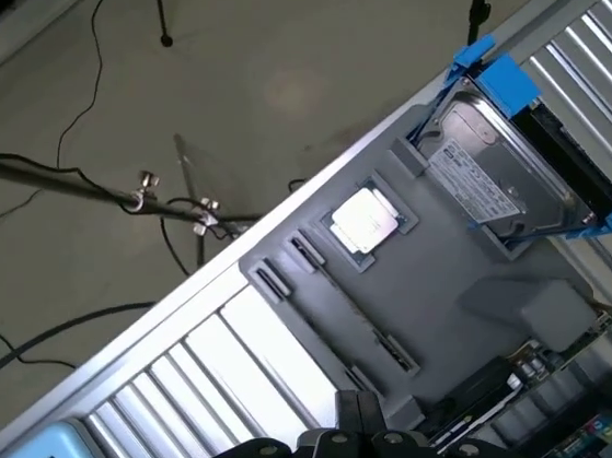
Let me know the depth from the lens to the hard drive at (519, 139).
0.208 m
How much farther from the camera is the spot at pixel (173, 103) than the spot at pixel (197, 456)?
0.928 m
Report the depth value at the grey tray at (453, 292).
0.347 m
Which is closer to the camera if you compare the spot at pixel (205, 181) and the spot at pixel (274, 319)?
the spot at pixel (274, 319)
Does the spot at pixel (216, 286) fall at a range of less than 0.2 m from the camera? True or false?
false
